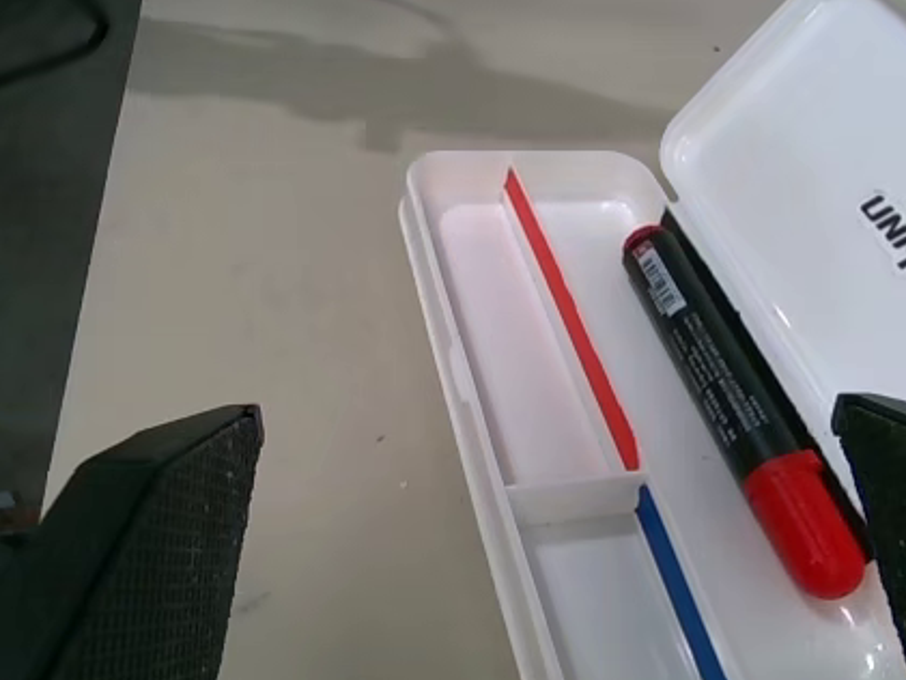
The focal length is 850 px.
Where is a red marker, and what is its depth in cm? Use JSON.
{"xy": [732, 381], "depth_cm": 22.6}
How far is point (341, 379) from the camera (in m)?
0.239
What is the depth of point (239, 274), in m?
0.262
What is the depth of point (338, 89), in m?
0.338
